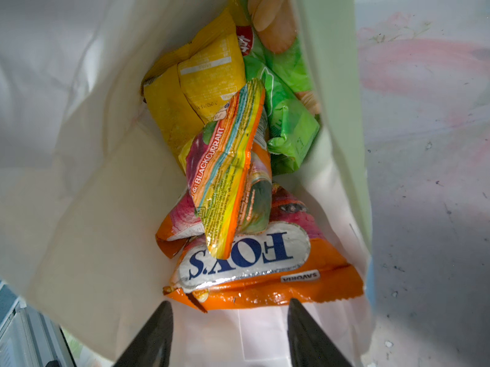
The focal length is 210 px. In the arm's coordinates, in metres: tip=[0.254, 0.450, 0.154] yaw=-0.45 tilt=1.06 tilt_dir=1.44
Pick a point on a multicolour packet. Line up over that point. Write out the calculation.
Multicolour packet: pixel (226, 177)
Where the gripper would land: (254, 311)
Offset right in the picture: about 0.004 m
Offset up in the picture: about 0.064 m
Picture right, in the arm's axes = (cos(yaw), sin(yaw)) = (cos(-0.45), sin(-0.45)) = (0.900, -0.435)
Picture up, in the arm's axes = (-sin(yaw), cos(yaw)) = (0.435, 0.900)
Move = offset right * picture right + offset up * picture up = 0.004 * (0.900, -0.435) + 0.064 * (0.435, 0.900) = (0.031, 0.056) m
Target = tip + move = (0.254, 0.450) + (0.031, 0.056) = (0.285, 0.506) m
Distance to move = sqrt(0.031^2 + 0.056^2) = 0.064 m
Lined up before the move (within 0.02 m)? 0.064 >= 0.02, so no
